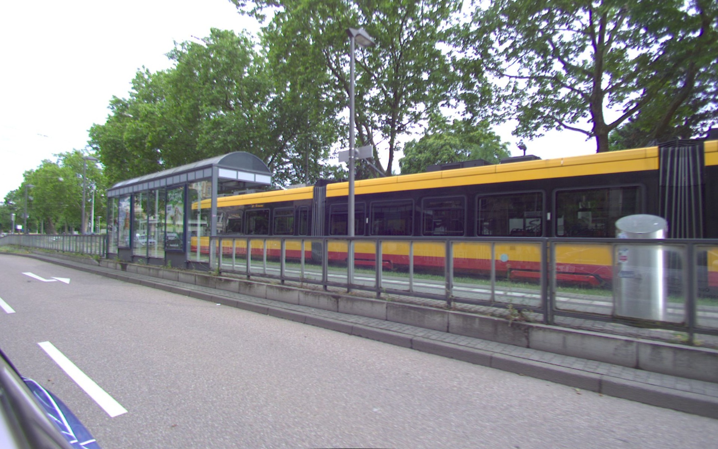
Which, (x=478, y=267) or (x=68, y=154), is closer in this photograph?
(x=478, y=267)

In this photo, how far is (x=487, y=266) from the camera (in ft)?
34.6

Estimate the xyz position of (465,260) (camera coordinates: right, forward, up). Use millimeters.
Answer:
(3284, 10918, -1066)

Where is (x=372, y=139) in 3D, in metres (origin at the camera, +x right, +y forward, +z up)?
(0.32, 6.27, 1.37)

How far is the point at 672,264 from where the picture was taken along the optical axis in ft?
26.3

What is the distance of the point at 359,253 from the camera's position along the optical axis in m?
13.6

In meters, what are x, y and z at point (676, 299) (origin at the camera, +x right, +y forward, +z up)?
(6.02, 6.95, -1.39)

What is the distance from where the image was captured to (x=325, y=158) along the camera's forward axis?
35492mm

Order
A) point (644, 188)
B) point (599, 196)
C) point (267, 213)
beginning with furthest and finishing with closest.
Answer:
1. point (267, 213)
2. point (644, 188)
3. point (599, 196)

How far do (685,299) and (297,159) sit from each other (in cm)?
2974

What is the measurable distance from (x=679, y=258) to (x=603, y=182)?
6.99 feet

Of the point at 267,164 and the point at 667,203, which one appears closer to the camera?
the point at 667,203

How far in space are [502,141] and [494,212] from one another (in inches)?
1602

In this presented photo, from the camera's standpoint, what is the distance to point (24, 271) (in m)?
14.2

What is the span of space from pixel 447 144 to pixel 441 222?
105 feet

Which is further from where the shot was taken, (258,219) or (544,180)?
(258,219)

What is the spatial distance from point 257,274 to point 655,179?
898cm

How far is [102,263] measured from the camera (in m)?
14.3

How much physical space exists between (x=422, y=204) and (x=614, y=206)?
5.01 meters

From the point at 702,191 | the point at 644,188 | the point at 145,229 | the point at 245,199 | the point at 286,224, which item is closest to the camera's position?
the point at 702,191

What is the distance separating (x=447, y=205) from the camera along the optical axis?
1146 cm

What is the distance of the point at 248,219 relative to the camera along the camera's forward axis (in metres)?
18.5

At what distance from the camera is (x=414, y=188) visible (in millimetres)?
12046
